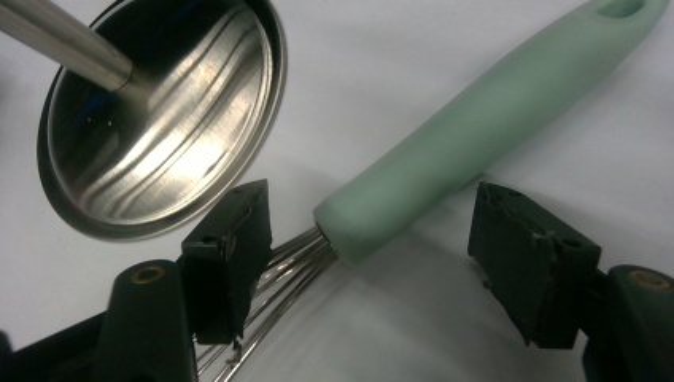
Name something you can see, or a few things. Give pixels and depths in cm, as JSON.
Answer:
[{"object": "pale green handle", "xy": [477, 120], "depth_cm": 10.7}]

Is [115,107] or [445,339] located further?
[115,107]

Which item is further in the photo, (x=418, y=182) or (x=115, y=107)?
(x=115, y=107)

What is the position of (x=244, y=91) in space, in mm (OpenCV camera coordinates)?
(-41, -44, 153)

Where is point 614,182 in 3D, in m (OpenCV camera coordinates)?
(0.086, -0.003, 0.106)

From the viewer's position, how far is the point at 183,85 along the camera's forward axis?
164 mm

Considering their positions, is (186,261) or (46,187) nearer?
(186,261)

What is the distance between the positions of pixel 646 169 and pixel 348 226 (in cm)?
9.2

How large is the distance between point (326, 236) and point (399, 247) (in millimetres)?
27

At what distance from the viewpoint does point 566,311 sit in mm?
66

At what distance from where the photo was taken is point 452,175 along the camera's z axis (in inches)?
4.31

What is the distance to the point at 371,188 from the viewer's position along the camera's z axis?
4.35 inches

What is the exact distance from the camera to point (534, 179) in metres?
0.113

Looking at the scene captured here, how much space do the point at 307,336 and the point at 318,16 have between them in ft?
0.441

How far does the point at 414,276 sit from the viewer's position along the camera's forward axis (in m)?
0.116

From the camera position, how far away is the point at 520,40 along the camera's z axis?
0.413 feet

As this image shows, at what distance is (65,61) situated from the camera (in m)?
0.135
